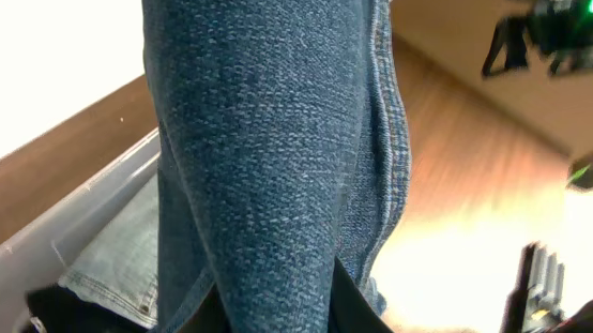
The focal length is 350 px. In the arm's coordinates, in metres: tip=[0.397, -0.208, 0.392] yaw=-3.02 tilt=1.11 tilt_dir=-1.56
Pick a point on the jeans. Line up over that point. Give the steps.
Jeans: at (284, 171)
Going straight down, the gripper lands at: (282, 263)
Gap right in the picture ≈ -0.008 m
Gap up in the picture ≈ 0.008 m
Picture right, in the arm's axes = (cos(yaw), sin(yaw)) = (cos(-3.02), sin(-3.02)) = (-0.993, -0.121)
Picture up, in the arm's axes = (-sin(yaw), cos(yaw)) = (0.121, -0.993)
Move = gap right · picture right + gap up · picture up = -0.008 · (-0.993, -0.121) + 0.008 · (0.121, -0.993) = (0.009, -0.007) m
New position = tip + move = (0.397, -0.208) + (0.009, -0.007) = (0.406, -0.215) m
Distance to move = √(0.009² + (-0.007)²) = 0.011 m
Lined up before moving (within 0.02 m)? 0.011 < 0.02, so yes
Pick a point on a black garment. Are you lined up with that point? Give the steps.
Black garment: at (67, 315)
Going straight down, the gripper lands at: (282, 263)
Gap right in the picture ≈ -0.142 m
Gap up in the picture ≈ 0.032 m (as if seen from straight overhead; perspective puts the point's pixel below the landing spot)
Picture right, in the arm's axes = (cos(yaw), sin(yaw)) = (cos(-3.02), sin(-3.02)) = (-0.993, -0.121)
Picture up, in the arm's axes = (-sin(yaw), cos(yaw)) = (0.121, -0.993)
Move = gap right · picture right + gap up · picture up = -0.142 · (-0.993, -0.121) + 0.032 · (0.121, -0.993) = (0.145, -0.015) m
New position = tip + move = (0.397, -0.208) + (0.145, -0.015) = (0.542, -0.223) m
Distance to move = √(0.145² + (-0.015)²) = 0.146 m
Lined up (within 0.02 m)? 0.146 ≥ 0.02, so no
